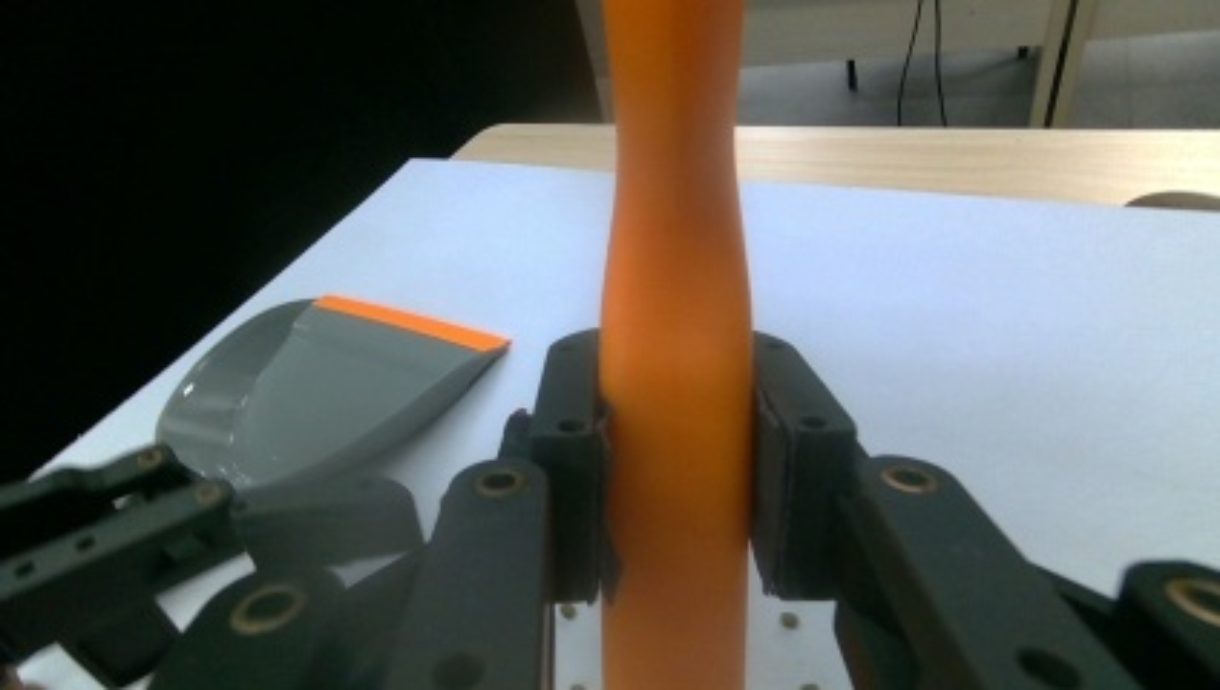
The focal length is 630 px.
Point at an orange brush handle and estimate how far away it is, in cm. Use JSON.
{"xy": [674, 297], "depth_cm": 8.2}
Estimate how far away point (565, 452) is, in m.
0.076
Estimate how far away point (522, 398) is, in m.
0.319
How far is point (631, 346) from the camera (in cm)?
8.4
